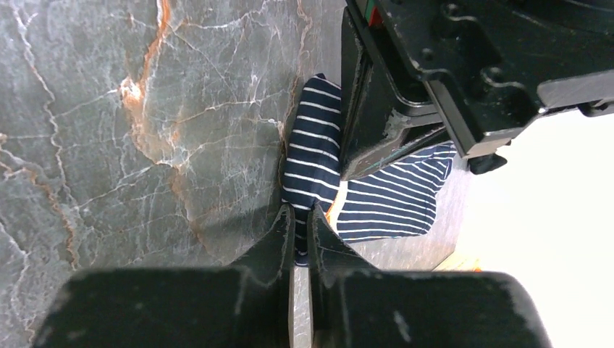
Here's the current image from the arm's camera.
Is the surface at (230,130) at a shallower depth than the surface at (325,262)? Reply YES or NO.
NO.

what's the real distance the surface at (230,130) to the surface at (31,22)
Answer in centimetres. Tell me briefly.
Around 6.3 cm, point to point.

Could you tell me how far apart the surface at (465,31) and the surface at (115,127) really are? Answer in centimetres. Tell me briefly.
Around 9.6 cm.

Distance from the surface at (245,80) to the surface at (85,110)? Answer in centimetres. Tell me briefly.
Approximately 5.6 cm.

Which is at less depth: the surface at (245,80) or the surface at (85,110)? Tell me briefly.
The nearer one is the surface at (85,110).

What's the depth of the surface at (465,31) in this frame? Answer in centimetres. Tell me briefly.
7.2 cm, roughly.

